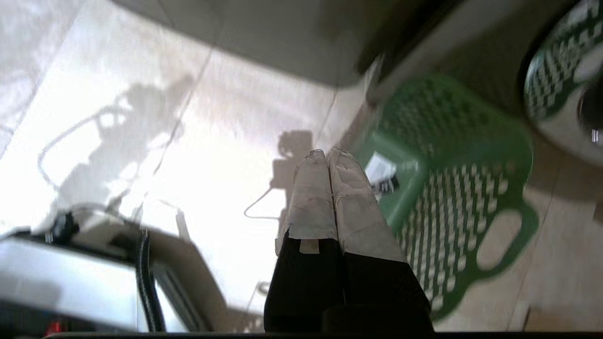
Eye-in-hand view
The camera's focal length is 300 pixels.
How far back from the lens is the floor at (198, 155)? 76.7 cm
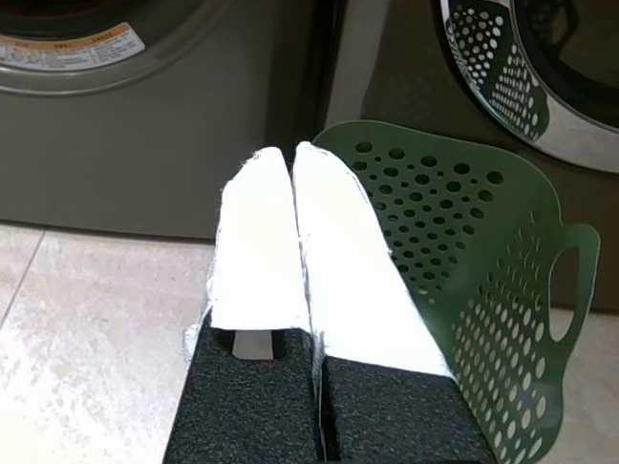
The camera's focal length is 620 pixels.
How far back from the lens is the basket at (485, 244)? 82.3 cm
